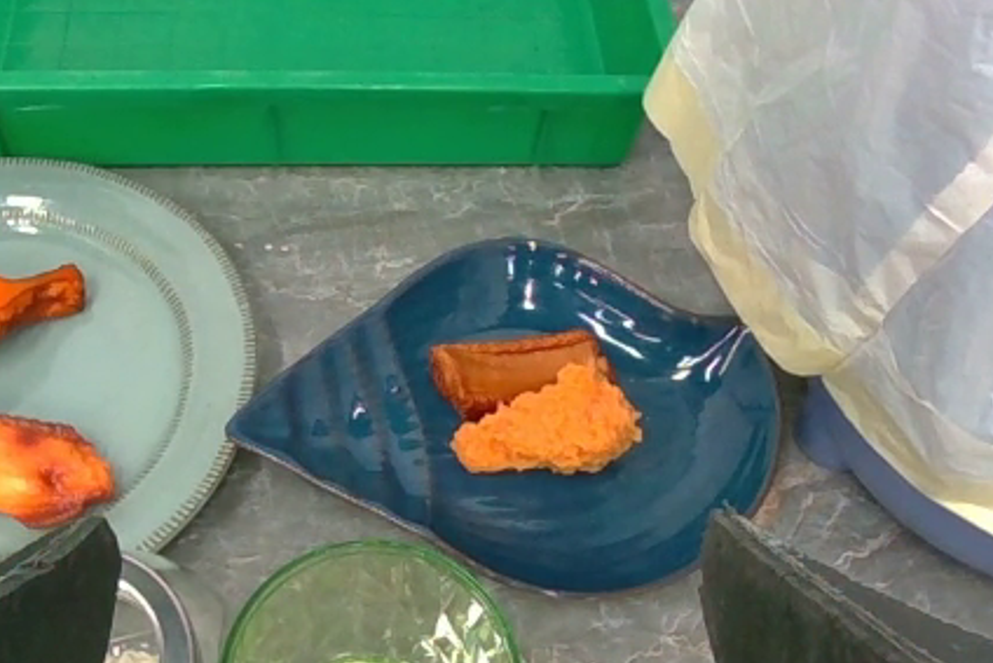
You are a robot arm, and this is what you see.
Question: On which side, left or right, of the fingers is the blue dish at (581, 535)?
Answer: right

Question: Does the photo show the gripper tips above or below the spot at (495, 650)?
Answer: above

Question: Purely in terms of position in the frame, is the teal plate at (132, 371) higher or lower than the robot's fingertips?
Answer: higher

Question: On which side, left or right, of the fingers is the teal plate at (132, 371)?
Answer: left

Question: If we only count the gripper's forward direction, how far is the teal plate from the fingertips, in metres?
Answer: about 0.197 m

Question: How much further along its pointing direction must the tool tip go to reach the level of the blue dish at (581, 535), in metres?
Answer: about 0.129 m

